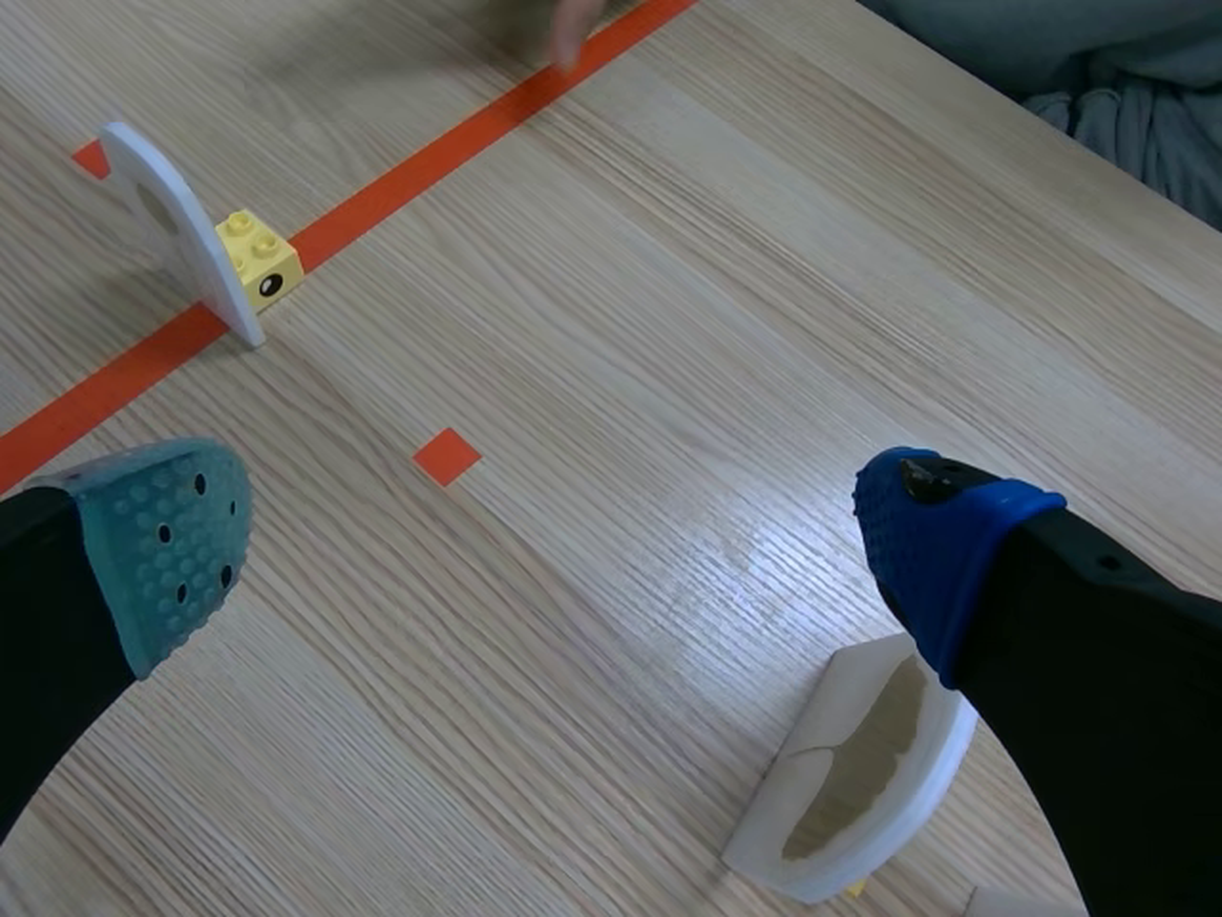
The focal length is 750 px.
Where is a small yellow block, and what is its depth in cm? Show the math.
Position in the image: (264, 258)
Endpoints: (243, 211), (281, 294)
Size in the image = √((281 − 243)² + (294 − 211)²) = 91 px
Real size ≈ 3.7 cm
Depth = focal length × real size ÷ size in the image = 750 × 3.7 ÷ 91 = 30.5 cm
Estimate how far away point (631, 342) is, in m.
0.337
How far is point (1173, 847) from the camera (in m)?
0.065
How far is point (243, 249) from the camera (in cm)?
30.4
